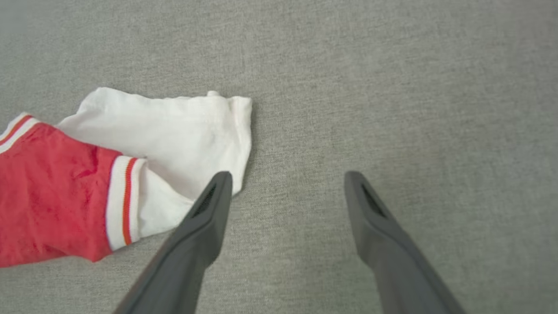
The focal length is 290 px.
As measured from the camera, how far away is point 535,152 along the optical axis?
5.73 inches

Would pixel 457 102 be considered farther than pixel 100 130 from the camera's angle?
No

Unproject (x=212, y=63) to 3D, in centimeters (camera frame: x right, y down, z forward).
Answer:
(-4.7, -6.7, 20.2)

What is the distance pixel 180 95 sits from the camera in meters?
0.20

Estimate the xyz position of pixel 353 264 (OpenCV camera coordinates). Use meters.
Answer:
(0.041, 0.059, 0.153)

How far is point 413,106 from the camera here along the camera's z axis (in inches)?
6.52

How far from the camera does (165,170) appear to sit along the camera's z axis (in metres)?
0.19

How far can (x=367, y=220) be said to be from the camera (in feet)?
0.28

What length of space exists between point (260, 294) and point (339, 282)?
0.149 ft

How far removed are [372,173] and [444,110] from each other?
0.06m

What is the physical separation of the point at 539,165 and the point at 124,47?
290 mm

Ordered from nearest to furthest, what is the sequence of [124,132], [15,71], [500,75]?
1. [500,75]
2. [124,132]
3. [15,71]

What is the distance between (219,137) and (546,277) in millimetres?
192

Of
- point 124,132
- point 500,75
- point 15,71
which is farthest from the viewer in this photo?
point 15,71

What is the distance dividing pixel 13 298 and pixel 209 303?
15.9 cm

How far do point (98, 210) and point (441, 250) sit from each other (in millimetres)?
188

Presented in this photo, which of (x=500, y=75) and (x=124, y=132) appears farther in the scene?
(x=124, y=132)

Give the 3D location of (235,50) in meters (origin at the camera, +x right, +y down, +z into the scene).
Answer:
(-0.031, -0.075, 0.201)

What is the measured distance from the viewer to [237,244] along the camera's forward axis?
0.552 feet

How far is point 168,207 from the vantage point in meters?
0.16

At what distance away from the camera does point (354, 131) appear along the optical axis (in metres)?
0.17

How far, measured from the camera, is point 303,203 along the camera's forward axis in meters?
0.17
